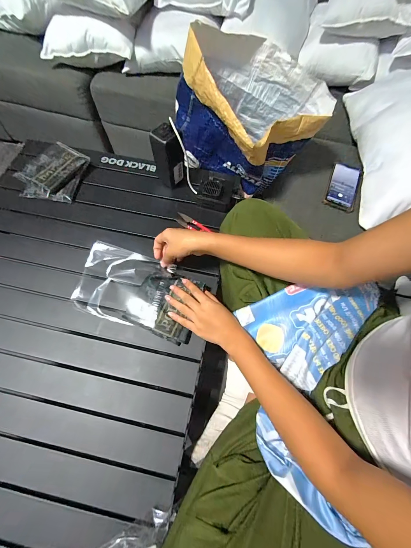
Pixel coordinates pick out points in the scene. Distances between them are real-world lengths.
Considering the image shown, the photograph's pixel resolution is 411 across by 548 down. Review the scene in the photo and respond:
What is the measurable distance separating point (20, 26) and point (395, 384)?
60.58 inches

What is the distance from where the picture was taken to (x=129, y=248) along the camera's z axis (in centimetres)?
51.0

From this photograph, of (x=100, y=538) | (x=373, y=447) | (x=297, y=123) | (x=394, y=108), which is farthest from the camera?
(x=394, y=108)

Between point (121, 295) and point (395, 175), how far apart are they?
68.1 cm

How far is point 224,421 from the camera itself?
1.455 ft

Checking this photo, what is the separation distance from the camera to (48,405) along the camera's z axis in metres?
0.403

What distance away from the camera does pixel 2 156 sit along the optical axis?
1.322 m

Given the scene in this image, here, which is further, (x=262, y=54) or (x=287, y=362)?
(x=262, y=54)

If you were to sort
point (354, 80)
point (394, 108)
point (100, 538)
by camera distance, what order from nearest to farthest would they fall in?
point (100, 538), point (394, 108), point (354, 80)

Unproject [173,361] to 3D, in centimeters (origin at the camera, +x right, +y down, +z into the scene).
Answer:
(-5.9, 16.2, 43.9)

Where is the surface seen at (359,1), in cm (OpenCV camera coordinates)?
(45.5, -80.4, 70.3)

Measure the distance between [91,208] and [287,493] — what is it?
638 mm

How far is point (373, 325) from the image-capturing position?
0.414 meters

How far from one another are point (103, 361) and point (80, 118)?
1021mm

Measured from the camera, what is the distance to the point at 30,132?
1.156 meters

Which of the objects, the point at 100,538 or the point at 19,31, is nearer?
the point at 100,538

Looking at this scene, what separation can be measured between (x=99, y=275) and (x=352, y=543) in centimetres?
54.6

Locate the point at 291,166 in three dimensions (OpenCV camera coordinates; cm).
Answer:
(25.1, -31.4, 69.5)

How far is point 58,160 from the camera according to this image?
1.930 feet

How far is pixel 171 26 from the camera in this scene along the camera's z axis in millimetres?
754

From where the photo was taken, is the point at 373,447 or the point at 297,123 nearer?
the point at 373,447

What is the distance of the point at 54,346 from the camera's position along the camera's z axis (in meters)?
0.443

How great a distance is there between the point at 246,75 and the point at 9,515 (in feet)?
3.087
